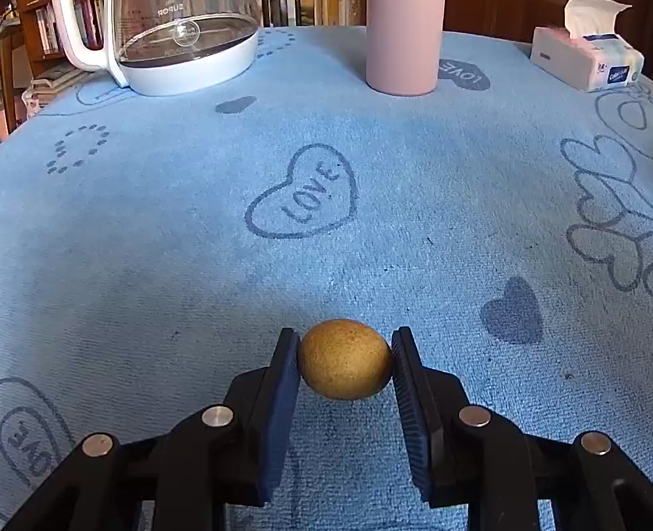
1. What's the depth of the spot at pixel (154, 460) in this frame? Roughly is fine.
3in
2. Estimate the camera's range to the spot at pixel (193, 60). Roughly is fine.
12in
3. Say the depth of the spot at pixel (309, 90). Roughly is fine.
12in
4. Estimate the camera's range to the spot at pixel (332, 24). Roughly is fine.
39in
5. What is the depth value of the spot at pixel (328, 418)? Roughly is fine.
5in
